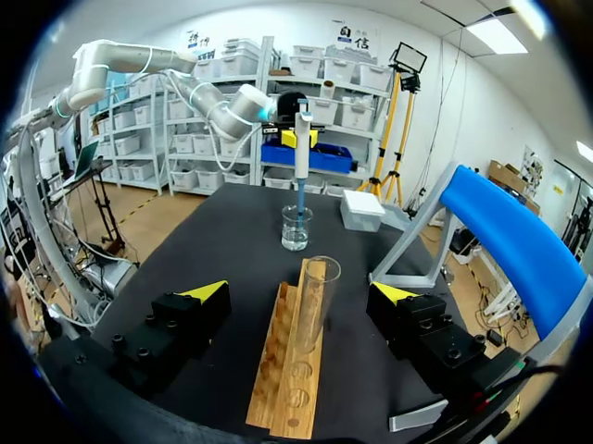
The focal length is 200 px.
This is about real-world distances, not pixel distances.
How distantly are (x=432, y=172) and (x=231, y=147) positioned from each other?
2484mm

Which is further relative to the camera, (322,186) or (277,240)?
(322,186)

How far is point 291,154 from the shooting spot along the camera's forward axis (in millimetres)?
1707

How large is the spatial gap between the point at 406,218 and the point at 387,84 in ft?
4.937

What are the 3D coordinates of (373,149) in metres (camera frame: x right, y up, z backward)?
(0.849, 0.768, -2.060)

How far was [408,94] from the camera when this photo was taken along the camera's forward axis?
5.552ft

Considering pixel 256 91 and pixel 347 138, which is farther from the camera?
pixel 347 138

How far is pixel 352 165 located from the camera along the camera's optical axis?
5.998 feet

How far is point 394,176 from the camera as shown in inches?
70.34

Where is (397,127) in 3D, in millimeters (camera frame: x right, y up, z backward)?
(1133, 1030, -1902)

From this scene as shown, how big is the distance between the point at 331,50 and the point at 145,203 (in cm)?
287.6

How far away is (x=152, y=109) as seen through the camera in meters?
1.536

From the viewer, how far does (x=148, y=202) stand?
1947mm

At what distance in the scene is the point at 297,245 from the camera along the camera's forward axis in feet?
1.390

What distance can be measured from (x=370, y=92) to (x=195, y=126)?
2.146 m

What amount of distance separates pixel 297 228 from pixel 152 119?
7.912ft

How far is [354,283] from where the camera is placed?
0.358 meters

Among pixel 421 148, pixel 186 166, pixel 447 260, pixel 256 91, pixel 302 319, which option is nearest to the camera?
pixel 302 319

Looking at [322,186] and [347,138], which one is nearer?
[322,186]

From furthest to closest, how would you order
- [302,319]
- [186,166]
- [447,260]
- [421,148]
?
[186,166]
[421,148]
[447,260]
[302,319]

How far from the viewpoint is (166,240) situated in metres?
0.392

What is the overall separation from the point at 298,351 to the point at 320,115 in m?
1.679

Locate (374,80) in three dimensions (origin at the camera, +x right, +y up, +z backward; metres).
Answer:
(0.655, 1.196, -1.324)
